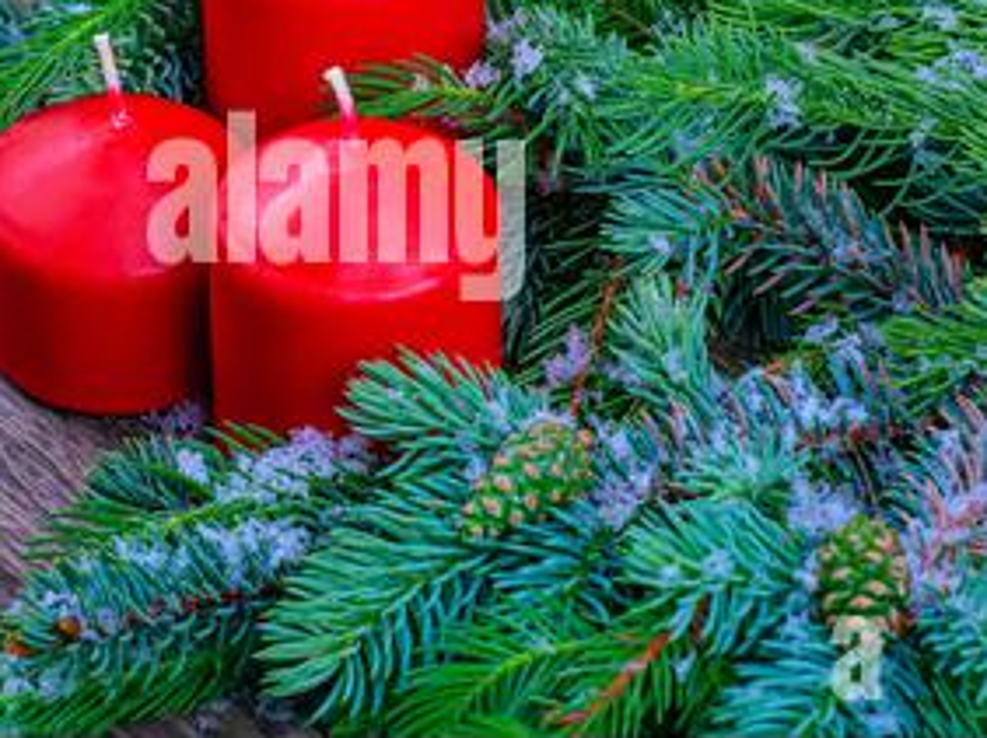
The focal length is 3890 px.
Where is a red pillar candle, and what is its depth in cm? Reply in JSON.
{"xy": [89, 257], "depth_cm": 84.6}
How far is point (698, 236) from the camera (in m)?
0.852
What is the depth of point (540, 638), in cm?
77.8
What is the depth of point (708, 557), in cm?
77.2
